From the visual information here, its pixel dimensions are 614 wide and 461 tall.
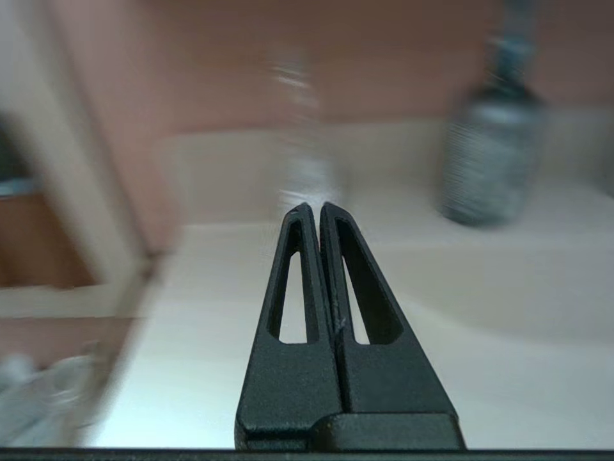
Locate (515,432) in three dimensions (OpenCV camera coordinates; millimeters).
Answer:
(186, 181, 380)

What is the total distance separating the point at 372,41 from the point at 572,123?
238 mm

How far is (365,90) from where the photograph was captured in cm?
46.8

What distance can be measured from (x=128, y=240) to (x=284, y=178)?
28.4 centimetres

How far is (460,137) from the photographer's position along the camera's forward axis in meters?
0.40

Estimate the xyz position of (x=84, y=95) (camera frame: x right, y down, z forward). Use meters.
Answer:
(-0.260, -0.158, 0.468)

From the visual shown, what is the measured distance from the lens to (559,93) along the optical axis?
1.504 ft

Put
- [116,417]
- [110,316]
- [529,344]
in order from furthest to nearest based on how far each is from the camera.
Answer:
1. [110,316]
2. [529,344]
3. [116,417]

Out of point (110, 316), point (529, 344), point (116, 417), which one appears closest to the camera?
point (116, 417)

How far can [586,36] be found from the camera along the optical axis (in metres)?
0.42

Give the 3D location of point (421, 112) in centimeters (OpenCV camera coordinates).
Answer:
(12.9, -13.3, 48.0)

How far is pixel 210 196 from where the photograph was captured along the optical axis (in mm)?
548

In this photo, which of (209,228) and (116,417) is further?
(209,228)

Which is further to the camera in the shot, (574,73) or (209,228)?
(209,228)

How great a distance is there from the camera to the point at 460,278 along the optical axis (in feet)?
1.48

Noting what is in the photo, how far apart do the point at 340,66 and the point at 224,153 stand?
0.17 m

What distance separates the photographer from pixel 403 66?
451 millimetres

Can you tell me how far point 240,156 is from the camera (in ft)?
1.67

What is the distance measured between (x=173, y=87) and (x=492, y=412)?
0.47m

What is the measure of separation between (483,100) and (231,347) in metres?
0.33

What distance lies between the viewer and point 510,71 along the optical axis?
37.3cm

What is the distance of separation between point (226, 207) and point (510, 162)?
0.34m

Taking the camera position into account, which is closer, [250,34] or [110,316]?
[250,34]
